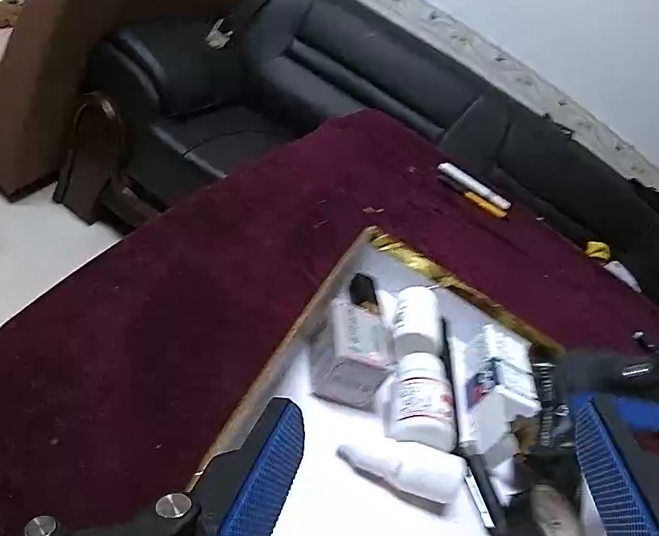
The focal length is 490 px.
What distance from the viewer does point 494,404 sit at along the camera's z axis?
0.278 m

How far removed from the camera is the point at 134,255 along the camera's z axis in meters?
0.263

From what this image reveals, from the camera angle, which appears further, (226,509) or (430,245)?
(430,245)

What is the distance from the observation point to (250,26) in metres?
1.464

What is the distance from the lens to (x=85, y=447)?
16.6cm

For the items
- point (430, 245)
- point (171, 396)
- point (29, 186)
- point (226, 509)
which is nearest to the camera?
point (226, 509)

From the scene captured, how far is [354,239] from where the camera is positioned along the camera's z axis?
0.410 meters

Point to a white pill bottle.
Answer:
(415,373)

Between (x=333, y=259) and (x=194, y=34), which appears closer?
(x=333, y=259)

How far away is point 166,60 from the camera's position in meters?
1.144

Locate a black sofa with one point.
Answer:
(354, 77)

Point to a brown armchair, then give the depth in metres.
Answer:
[58, 21], 0.921 metres

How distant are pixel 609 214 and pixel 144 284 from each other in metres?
1.661

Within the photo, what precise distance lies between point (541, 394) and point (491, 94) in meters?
1.424

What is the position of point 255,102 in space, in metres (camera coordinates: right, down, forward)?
(-0.248, -0.518, 1.492)

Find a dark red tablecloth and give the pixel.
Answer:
(98,349)

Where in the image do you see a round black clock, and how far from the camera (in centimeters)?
(550, 521), 22.1 centimeters

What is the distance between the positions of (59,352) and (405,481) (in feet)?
0.559

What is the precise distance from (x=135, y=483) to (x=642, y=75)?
1929 mm

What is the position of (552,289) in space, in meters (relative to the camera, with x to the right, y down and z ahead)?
(0.274, 0.026, 0.562)

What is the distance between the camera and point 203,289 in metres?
0.272

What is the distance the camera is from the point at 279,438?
0.104 m

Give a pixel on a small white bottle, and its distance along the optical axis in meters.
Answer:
(410,465), 0.219 meters
